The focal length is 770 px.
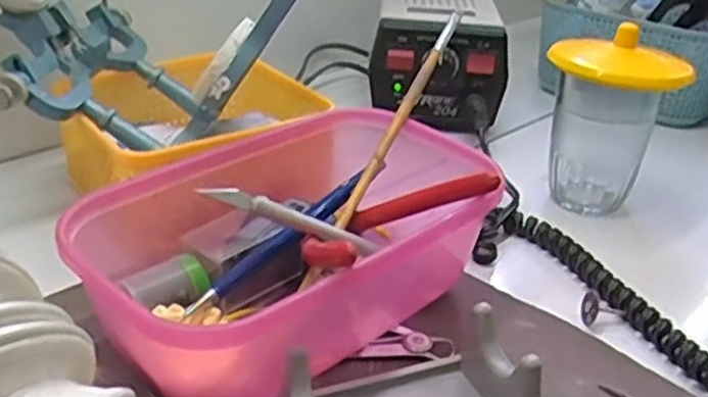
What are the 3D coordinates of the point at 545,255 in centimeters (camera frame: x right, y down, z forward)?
(11.0, 3.3, 44.1)

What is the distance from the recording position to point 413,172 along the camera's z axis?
0.42m

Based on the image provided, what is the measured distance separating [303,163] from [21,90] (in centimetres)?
14.9

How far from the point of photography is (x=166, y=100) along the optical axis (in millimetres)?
483

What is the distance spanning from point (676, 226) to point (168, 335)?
55.7 centimetres

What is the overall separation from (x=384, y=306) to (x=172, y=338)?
0.13m

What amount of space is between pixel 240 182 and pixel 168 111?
0.09 metres

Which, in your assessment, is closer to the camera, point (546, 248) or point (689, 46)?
point (546, 248)

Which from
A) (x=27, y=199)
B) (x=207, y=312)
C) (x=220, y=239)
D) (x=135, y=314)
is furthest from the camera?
(x=27, y=199)

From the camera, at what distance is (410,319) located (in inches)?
14.96

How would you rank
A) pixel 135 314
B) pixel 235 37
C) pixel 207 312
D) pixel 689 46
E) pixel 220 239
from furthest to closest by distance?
1. pixel 689 46
2. pixel 235 37
3. pixel 220 239
4. pixel 207 312
5. pixel 135 314

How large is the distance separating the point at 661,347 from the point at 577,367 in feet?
0.16

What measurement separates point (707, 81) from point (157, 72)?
428mm

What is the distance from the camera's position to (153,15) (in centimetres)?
67.0

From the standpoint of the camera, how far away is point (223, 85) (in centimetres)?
41.2

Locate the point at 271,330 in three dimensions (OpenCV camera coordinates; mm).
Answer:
(-30, 47, 276)

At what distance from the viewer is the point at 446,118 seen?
1.911ft

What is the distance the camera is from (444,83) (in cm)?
56.6

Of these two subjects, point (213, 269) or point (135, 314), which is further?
point (213, 269)

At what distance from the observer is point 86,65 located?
0.44m

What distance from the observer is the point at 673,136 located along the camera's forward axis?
0.63 metres

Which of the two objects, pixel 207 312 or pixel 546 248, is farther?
pixel 546 248

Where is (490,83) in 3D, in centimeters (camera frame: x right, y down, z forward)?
(10.1, -8.5, 56.8)
